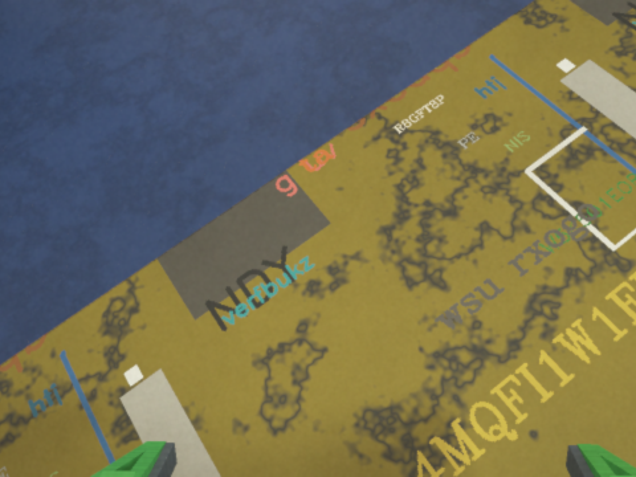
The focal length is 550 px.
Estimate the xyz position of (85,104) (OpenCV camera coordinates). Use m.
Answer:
(-0.595, -0.345, 1.441)

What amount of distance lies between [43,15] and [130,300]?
1.728m

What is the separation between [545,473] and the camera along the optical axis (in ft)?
0.511

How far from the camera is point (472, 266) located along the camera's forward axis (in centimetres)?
18.7

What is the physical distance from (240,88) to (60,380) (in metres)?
1.253

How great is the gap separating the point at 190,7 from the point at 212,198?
63.0 centimetres

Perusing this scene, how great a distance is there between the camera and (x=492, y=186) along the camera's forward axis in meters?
0.199

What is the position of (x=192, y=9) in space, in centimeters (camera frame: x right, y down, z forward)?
(-34.2, -62.8, 152.7)

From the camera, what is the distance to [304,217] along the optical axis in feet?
0.679

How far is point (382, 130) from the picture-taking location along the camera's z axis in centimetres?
21.8

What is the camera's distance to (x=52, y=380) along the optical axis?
0.646 ft

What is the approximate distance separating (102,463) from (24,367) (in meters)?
0.048

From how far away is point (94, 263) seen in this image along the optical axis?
4.019 ft

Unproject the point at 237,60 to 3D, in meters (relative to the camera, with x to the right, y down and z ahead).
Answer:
(-0.204, -0.456, 1.415)

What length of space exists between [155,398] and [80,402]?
27 mm

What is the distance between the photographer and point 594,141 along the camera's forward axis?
19.9 cm

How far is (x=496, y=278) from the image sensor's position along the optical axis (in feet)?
0.601
